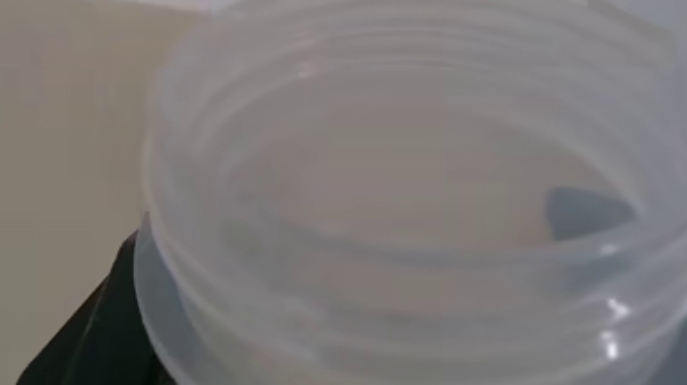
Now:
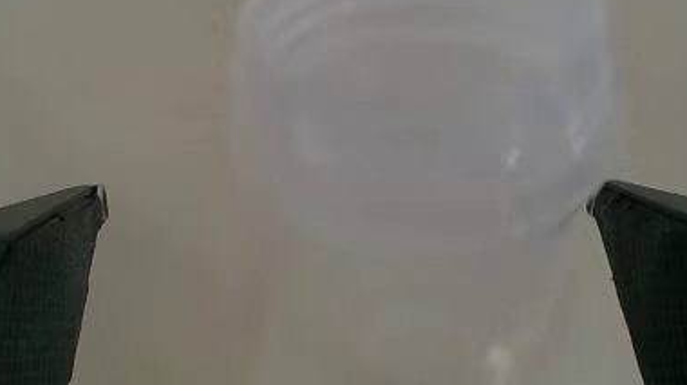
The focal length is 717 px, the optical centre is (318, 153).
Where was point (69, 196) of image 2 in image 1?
on the gripper
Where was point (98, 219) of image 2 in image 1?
on the gripper
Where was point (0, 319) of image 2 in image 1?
on the gripper
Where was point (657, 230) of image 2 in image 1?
on the gripper
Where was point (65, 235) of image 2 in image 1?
on the gripper
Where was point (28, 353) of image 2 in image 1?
on the gripper
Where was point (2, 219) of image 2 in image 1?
on the gripper
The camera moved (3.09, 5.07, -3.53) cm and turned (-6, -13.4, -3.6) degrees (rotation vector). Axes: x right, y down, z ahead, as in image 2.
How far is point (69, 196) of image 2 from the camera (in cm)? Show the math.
Match in image 1: it moves with the camera, so can't triangulate
Estimated depth ≈ 9.3 cm
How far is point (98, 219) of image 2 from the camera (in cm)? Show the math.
Match in image 1: it moves with the camera, so can't triangulate
Estimated depth ≈ 10.1 cm
